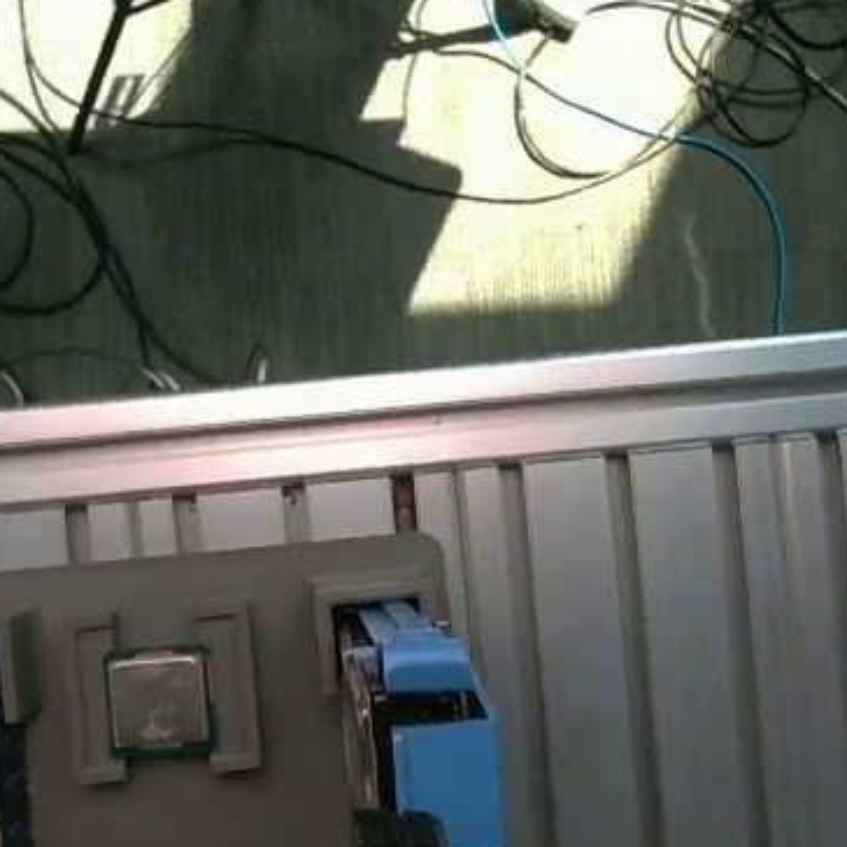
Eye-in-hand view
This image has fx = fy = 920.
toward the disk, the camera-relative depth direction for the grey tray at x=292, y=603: closer
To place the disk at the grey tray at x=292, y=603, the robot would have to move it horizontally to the left in the image.
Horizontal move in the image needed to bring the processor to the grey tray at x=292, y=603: right.
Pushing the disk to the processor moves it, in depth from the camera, farther
